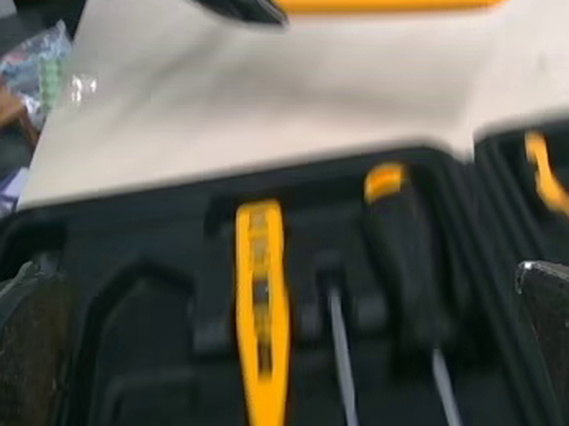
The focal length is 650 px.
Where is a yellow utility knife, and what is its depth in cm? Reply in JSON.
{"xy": [261, 226], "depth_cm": 24.3}
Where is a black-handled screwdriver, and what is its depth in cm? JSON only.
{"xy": [396, 218], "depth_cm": 22.8}
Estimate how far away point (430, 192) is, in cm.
23.6
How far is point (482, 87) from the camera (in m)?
0.311
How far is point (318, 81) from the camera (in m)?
0.339
